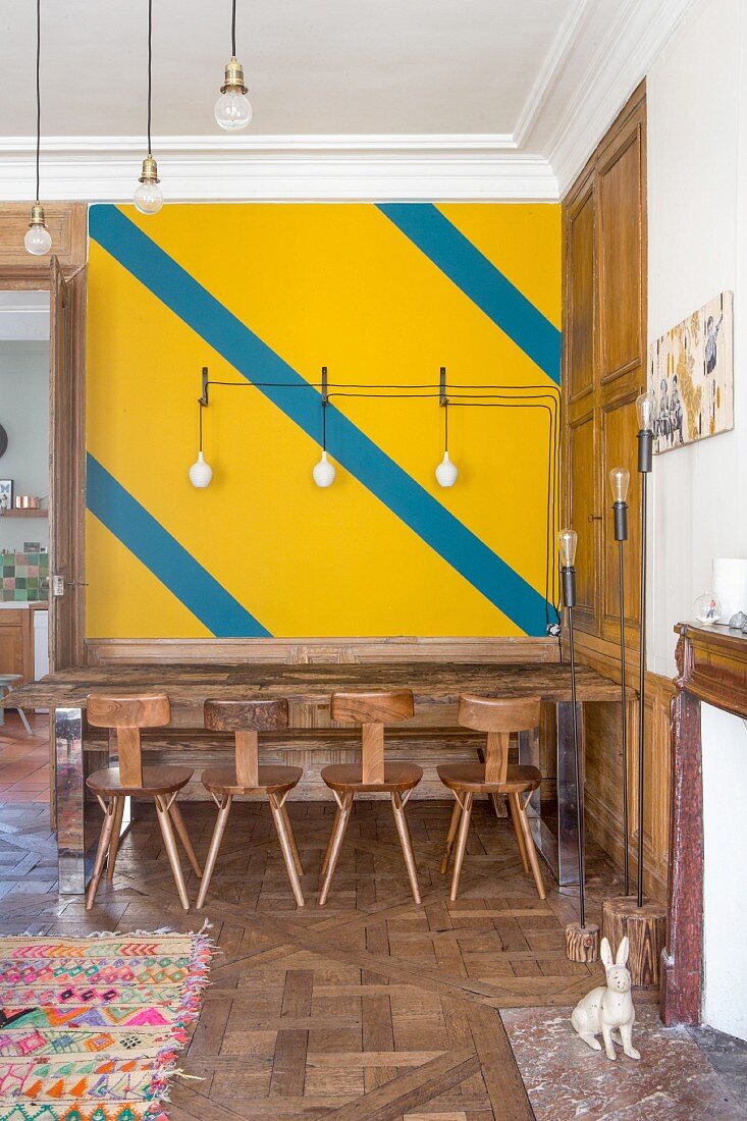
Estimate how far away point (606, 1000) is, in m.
2.28
